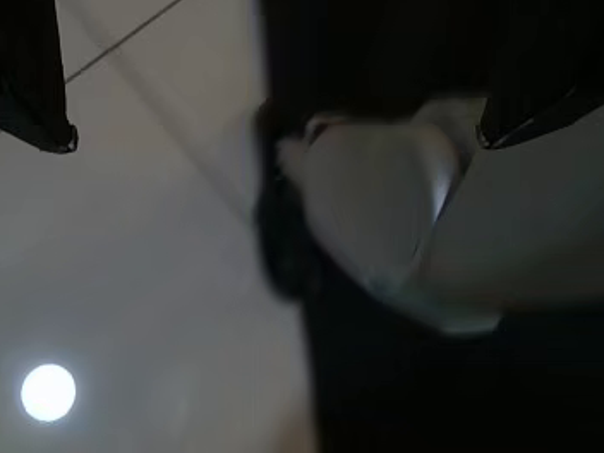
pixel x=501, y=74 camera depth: 0.11 metres.
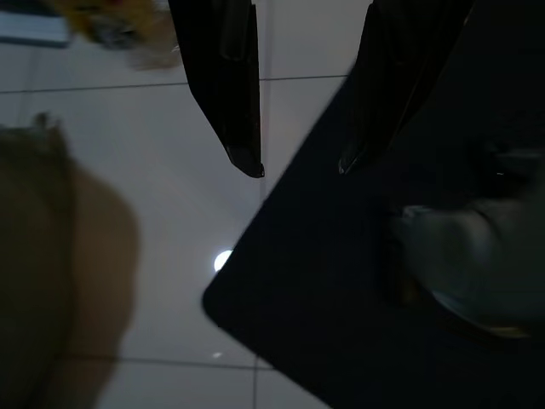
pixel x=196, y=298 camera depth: 0.64 metres.
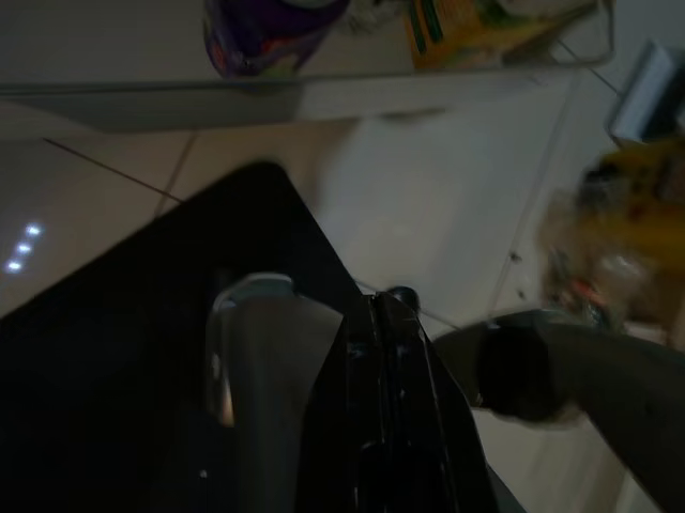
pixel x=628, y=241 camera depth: 0.80 metres.
